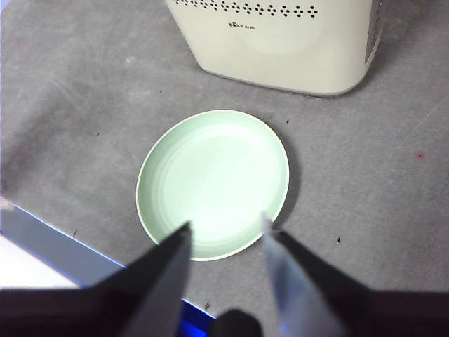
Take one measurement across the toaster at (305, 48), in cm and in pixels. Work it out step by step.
True size ≈ 23.4 cm
Opposite edges: (190, 48), (377, 48)
Size in the image = 377 − 190 = 187 px
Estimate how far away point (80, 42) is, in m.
0.609
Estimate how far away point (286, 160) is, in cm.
37.0
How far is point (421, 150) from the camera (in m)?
0.355
